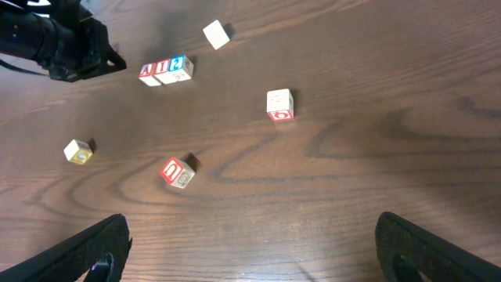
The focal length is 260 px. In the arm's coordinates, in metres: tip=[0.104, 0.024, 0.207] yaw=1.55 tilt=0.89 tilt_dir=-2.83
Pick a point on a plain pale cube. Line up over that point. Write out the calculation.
Plain pale cube: pixel (216, 35)
Going straight down, the gripper lands at: (322, 241)
Offset right in the picture ≈ -0.139 m
Offset up in the picture ≈ 0.324 m
Picture right, in the arm's axes = (cos(yaw), sin(yaw)) = (cos(1.55), sin(1.55)) = (0.021, 1.000)
Picture up, in the arm's axes = (-sin(yaw), cos(yaw)) = (-1.000, 0.021)
Move = offset right × picture right + offset up × picture up = -0.139 × (0.021, 1.000) + 0.324 × (-1.000, 0.021) = (-0.327, -0.132) m
Goal = tip + move = (0.104, 0.024) + (-0.327, -0.132) = (-0.223, -0.108) m
Length of the move = √((-0.327)² + (-0.132)²) = 0.353 m
Lined up already (within 0.02 m)? 0.353 ≥ 0.02, so no
